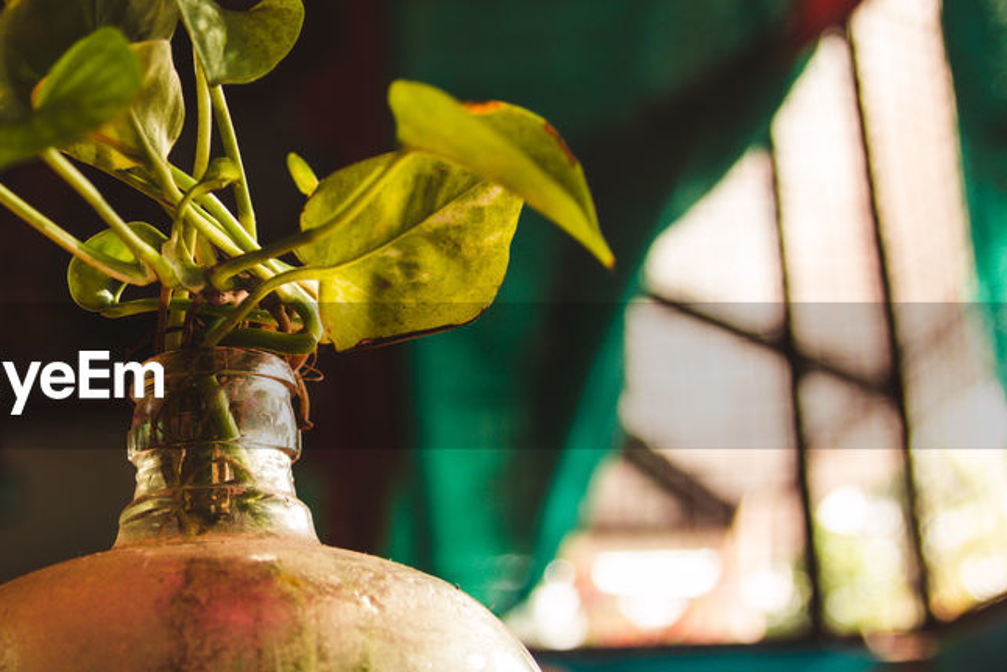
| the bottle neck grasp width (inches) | 1.3 |
